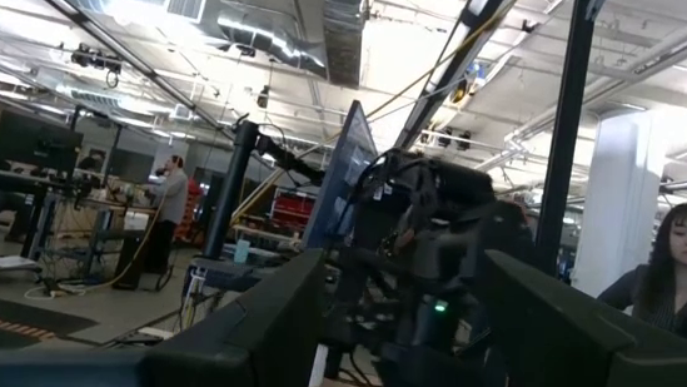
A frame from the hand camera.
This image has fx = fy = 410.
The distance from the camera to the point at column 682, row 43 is 2.085 metres.
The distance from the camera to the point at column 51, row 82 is 4.627 metres.
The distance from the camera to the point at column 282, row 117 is 4.744 metres.
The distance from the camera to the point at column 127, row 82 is 4.646 metres.
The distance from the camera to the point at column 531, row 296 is 0.076 metres.
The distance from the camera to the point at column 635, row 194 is 2.672 metres.
